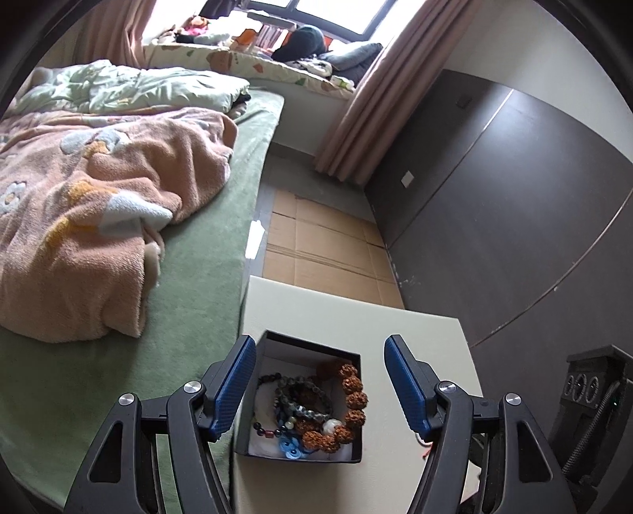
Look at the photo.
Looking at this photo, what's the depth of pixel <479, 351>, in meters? 0.693 meters
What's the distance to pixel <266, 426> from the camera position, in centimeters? 20.1 centimeters
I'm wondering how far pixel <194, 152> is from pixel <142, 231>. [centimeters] 18.8 centimeters
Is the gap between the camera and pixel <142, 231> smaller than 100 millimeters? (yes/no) No
